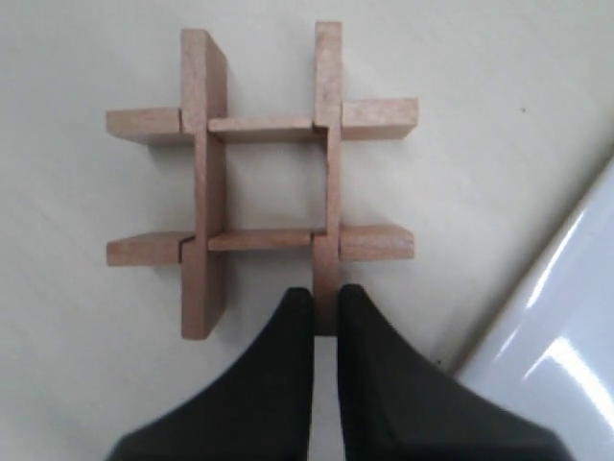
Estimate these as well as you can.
[request] At what distance from the camera does the point at <170, 161> appear?
[reply] 5.5 in
[request] Work out how far the point at <119, 45> is from the camera's viewpoint.
[reply] 5.5 in
[request] closer to camera: the point at <343, 383> or the point at <591, 381>?
[reply] The point at <343, 383>
[request] So how far away from us is the point at <175, 174> in this picture?
[reply] 5.5 in
[request] Looking at this photo, what's the depth of the point at <479, 181>?
[reply] 5.4 in
